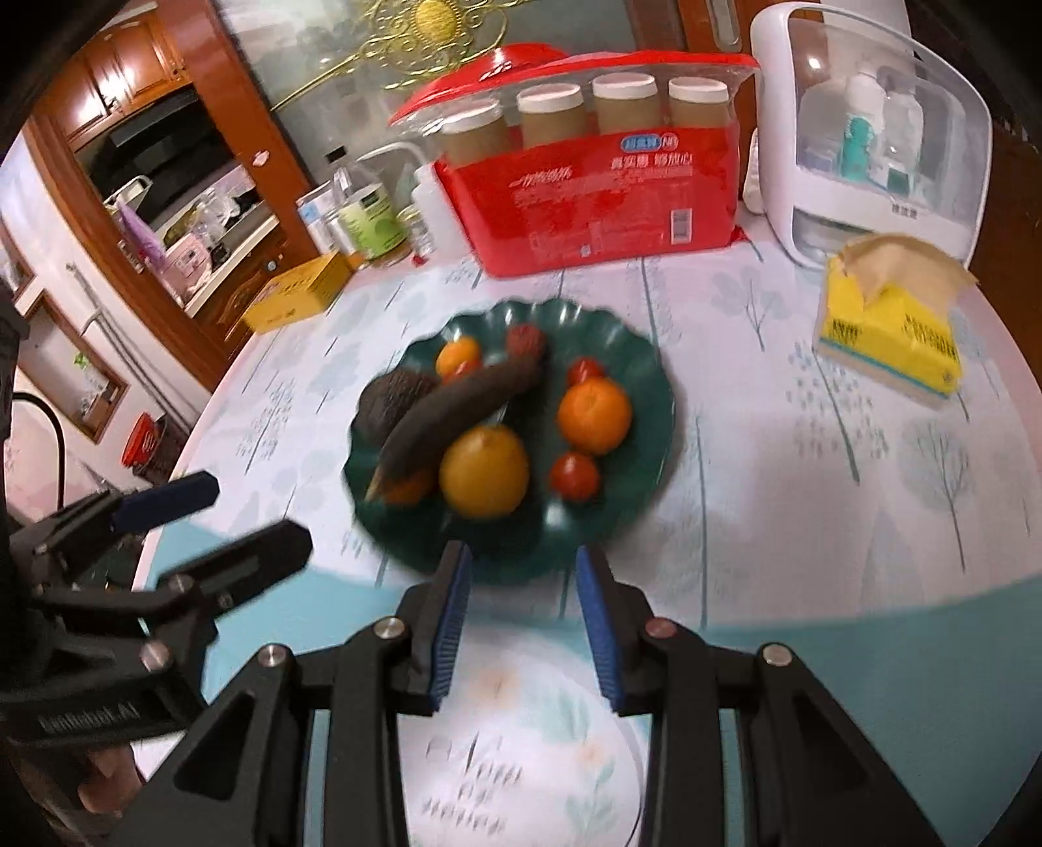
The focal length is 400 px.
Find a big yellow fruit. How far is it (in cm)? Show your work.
Location: (482, 474)
Endpoints: (482, 425), (485, 519)
Span in the image = √((485 - 482)² + (519 - 425)²) = 94 px
Physical span ≈ 5.5 cm
Distance = focal length × physical span / span in the image = 400 × 5.5 / 94 = 23.4 cm
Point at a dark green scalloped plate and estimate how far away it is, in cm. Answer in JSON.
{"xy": [515, 548], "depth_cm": 23.0}
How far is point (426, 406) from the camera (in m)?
0.23
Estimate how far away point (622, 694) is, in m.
0.07
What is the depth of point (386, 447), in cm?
22.4
